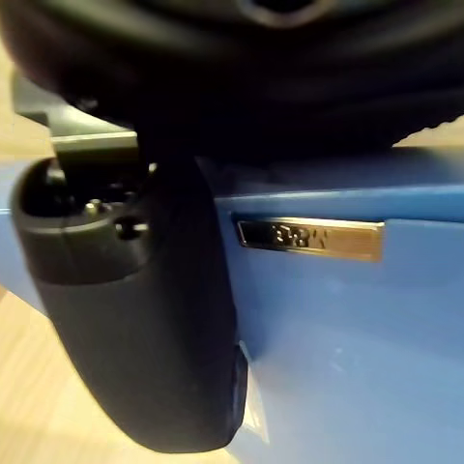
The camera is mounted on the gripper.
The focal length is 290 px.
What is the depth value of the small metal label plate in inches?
2.5 inches.
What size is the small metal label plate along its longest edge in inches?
1.3 inches.
